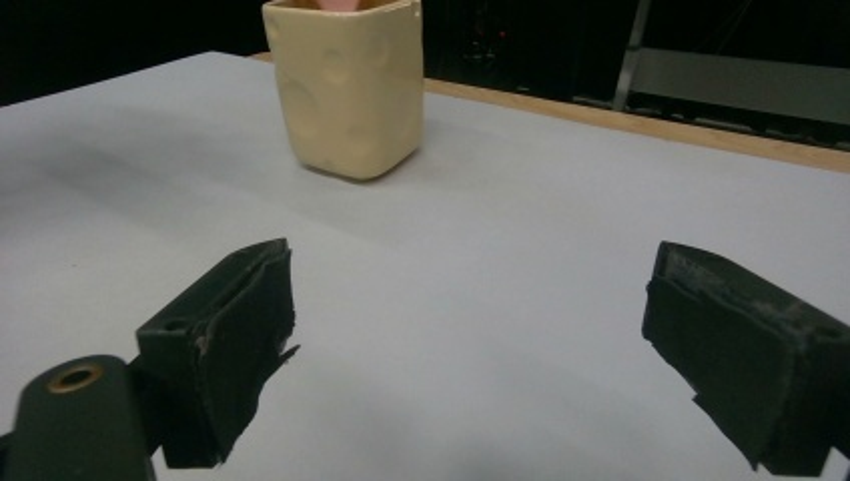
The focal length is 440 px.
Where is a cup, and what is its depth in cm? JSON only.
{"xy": [345, 55], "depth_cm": 25.2}
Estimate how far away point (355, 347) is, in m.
0.194
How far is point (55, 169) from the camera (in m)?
0.337
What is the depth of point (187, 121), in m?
0.411
